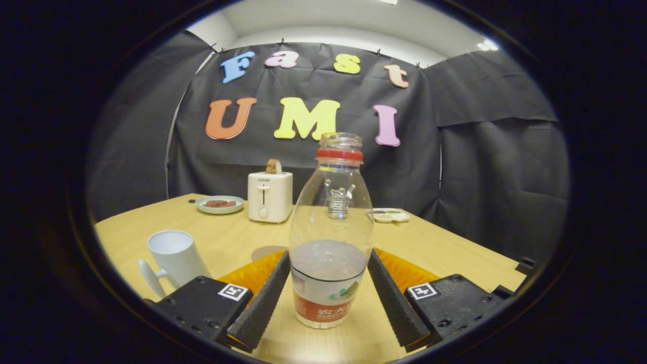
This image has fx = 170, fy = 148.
1. distance camera point (289, 143)
[mm] Reply in plain English.
The z-distance from the camera to point (289, 143) is 806 mm.
2. Can you measure the table at (455, 253) to the toaster at (270, 196)? [mm] Reply in plain English.
In the real scene, the table at (455, 253) and the toaster at (270, 196) are separated by 541 mm, point to point.
3. The bottle at (329, 237) vs the table at (455, 253): is the first one farther from the camera? (Y/N)
N
4. Give an estimate of the distance between the bottle at (329, 237) and the plate at (220, 204). [mm] Reply in plain English.
In the real scene, the bottle at (329, 237) and the plate at (220, 204) are separated by 578 mm, point to point.
5. Along the camera's viewing axis, how much farther is point (331, 93) than the plate at (220, 204)? [mm] Reply in plain English.
Compared with the plate at (220, 204), point (331, 93) is farther from the lens by 315 mm.
6. Quick one: depth of the toaster at (270, 196)? [mm] Reply in plain English.
Looking through the camera, the toaster at (270, 196) is about 446 mm away.
7. Tell me the distance from the viewpoint to point (415, 296). [mm] Reply in plain English.
The distance between the lens and point (415, 296) is 61 mm.
